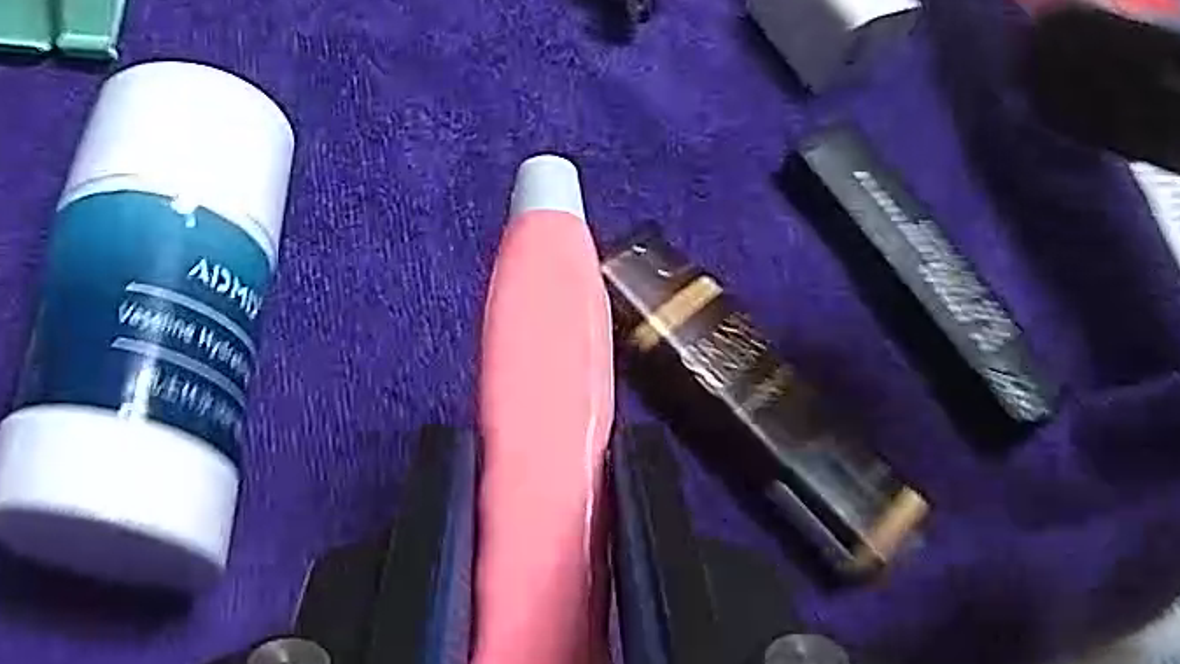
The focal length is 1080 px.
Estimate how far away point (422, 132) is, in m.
0.21
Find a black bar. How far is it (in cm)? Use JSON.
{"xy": [925, 282], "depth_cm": 20.7}
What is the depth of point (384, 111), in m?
0.21
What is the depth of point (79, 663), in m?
0.13
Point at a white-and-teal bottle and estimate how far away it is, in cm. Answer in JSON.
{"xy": [154, 317], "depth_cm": 13.5}
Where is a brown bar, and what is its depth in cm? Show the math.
Pixel: (758, 379)
Edge pixels: (705, 451), (792, 367)
Span in pixels = sqrt((792 - 705)**2 + (451 - 367)**2) = 121 px
Physical span ~ 2.1 cm
Distance from the camera = focal length * physical span / span in pixels = 1080 * 2.1 / 121 = 18.7 cm
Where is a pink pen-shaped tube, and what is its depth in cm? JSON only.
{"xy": [543, 423], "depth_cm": 11.9}
